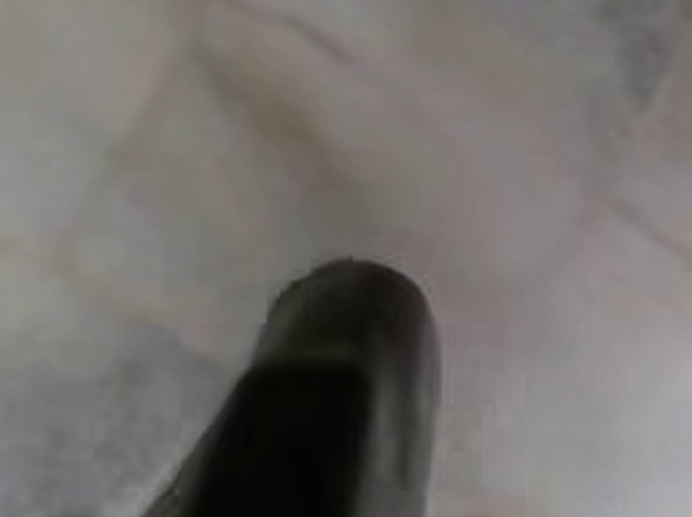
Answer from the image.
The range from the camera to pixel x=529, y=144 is 68 cm.
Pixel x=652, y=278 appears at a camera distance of 65 cm.
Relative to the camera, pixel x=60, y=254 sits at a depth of 73 cm.
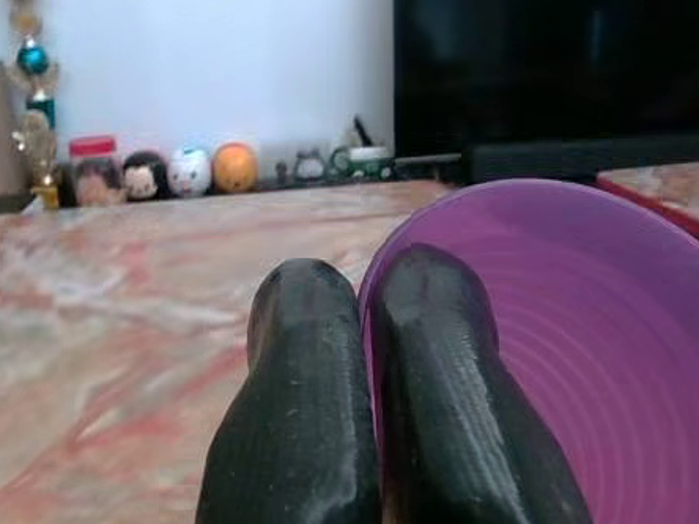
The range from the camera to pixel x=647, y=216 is 11 cm.
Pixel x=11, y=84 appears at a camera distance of 139 cm.
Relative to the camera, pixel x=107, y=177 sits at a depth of 134 cm.
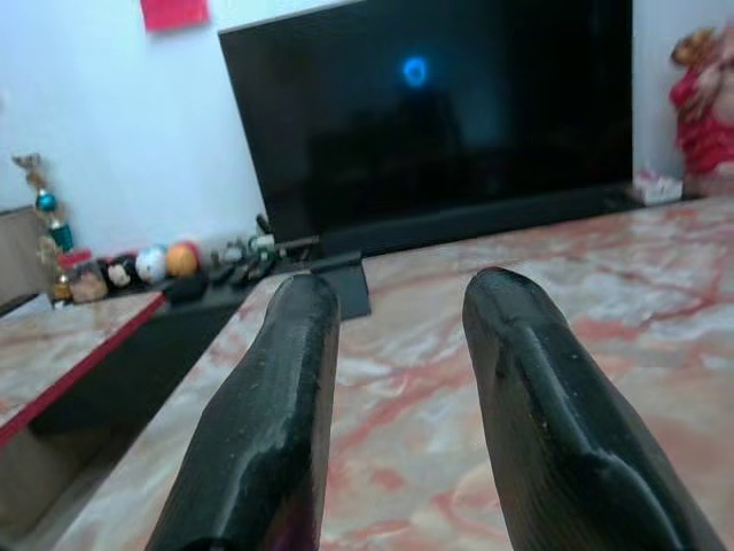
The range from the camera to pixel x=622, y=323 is 47 cm.
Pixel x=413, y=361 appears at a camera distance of 49 cm.
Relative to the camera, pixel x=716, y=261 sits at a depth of 55 cm.
